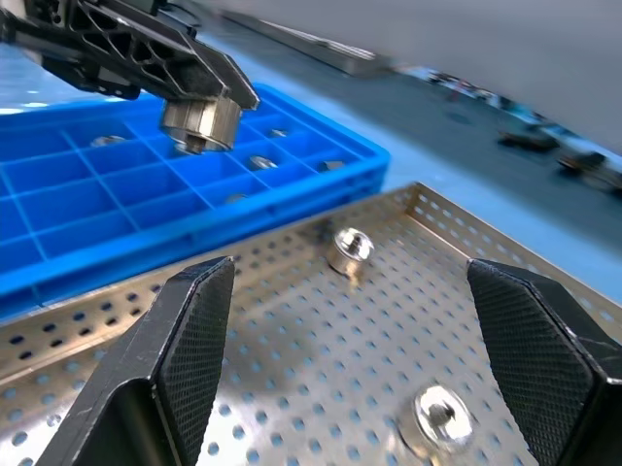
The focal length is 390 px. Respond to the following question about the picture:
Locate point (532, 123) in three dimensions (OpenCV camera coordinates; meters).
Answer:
(0.426, -0.205, 0.707)

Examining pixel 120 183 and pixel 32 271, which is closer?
pixel 32 271

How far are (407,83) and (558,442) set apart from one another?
2.776 feet

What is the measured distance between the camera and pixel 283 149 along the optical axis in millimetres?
422

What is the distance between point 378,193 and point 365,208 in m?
0.05

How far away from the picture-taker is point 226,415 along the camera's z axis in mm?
210

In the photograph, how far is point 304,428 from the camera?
0.21 m

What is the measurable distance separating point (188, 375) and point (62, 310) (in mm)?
176

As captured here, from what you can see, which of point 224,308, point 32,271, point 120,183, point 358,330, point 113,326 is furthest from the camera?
point 120,183

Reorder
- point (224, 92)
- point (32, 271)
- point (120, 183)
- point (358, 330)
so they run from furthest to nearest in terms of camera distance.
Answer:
point (120, 183) > point (358, 330) > point (32, 271) > point (224, 92)

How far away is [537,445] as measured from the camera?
2.79 inches

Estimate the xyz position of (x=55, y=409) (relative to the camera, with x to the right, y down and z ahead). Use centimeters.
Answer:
(-13.0, 9.3, 19.9)

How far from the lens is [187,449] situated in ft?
0.22

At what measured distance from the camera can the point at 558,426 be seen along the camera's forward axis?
65 millimetres

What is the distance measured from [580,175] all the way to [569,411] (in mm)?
621

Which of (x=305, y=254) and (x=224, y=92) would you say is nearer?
(x=224, y=92)

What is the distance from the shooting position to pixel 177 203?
303 mm

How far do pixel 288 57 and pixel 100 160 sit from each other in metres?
0.61

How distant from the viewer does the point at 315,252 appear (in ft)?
1.07

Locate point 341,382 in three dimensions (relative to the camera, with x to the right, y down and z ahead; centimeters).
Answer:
(2.3, 9.2, 23.6)

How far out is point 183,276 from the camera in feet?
0.28

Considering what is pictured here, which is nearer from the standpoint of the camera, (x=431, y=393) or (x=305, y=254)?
(x=431, y=393)

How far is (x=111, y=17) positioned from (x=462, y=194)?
0.41m
